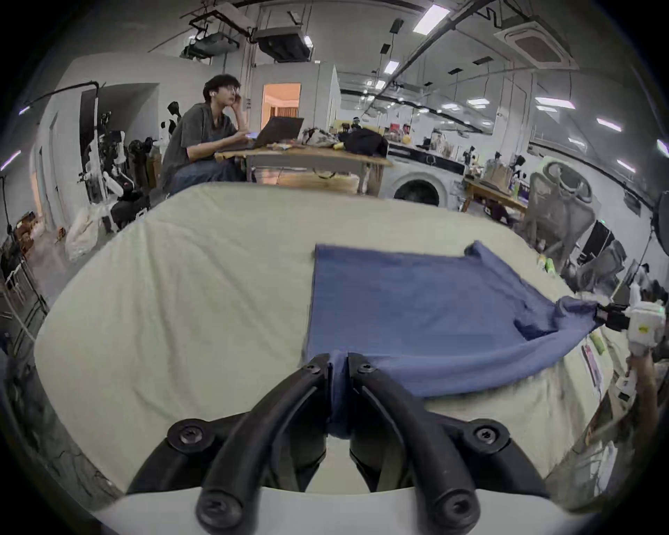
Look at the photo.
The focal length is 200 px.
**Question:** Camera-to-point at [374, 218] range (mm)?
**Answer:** 660

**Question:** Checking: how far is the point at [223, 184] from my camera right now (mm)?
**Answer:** 840

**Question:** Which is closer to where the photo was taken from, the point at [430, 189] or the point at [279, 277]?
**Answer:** point at [279, 277]

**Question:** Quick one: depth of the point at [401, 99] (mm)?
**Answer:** 5052

